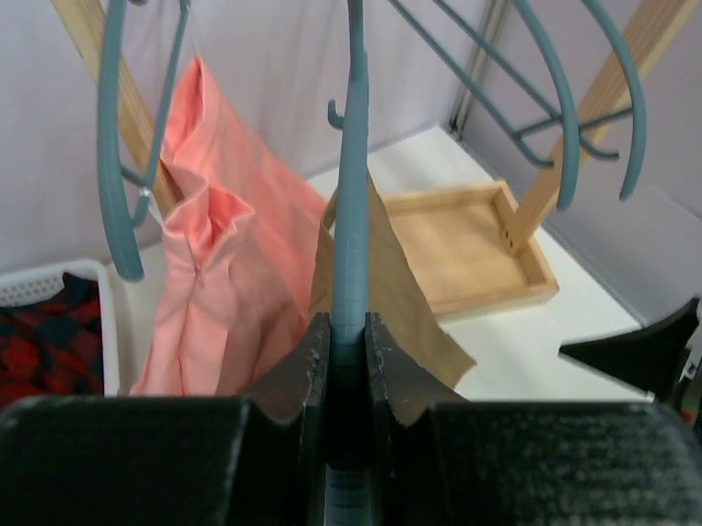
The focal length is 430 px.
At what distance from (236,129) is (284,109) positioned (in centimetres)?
16.0

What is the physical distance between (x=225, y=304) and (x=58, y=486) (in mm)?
402

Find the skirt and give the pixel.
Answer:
(386,287)

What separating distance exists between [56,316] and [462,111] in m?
0.84

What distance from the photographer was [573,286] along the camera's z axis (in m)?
0.75

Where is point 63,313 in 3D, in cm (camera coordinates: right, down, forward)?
(-39.0, 6.3, 56.7)

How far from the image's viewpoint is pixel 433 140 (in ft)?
3.00

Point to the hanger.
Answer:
[351,197]

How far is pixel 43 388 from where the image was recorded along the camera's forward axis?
0.52m

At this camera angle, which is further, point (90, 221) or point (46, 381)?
point (90, 221)

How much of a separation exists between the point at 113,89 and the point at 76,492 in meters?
0.27

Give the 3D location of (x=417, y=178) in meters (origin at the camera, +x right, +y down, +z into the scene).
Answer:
(0.125, -0.177, 0.858)

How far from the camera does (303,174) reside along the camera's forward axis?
82.6 centimetres

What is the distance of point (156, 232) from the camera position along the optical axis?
72.2cm

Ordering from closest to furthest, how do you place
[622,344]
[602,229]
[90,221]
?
[622,344]
[90,221]
[602,229]

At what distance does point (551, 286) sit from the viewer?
0.69 m

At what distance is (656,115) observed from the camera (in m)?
0.62

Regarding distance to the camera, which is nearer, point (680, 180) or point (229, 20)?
point (229, 20)

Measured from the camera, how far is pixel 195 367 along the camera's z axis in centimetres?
45.9
